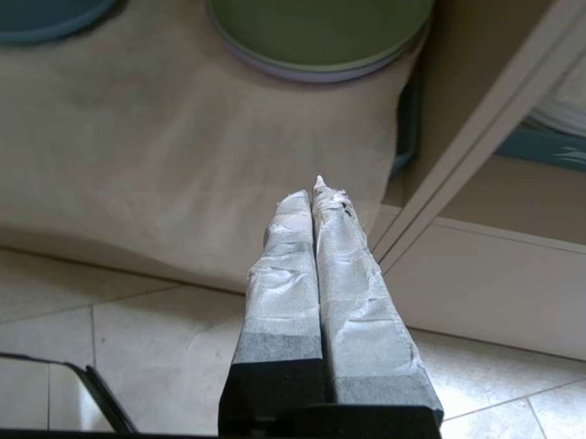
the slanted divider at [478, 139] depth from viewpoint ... 30 centimeters
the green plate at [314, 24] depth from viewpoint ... 38 centimeters
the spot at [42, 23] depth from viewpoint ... 36 centimeters
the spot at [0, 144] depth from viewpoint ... 39 centimeters
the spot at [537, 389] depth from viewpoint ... 75 centimeters
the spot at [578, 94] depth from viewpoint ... 36 centimeters
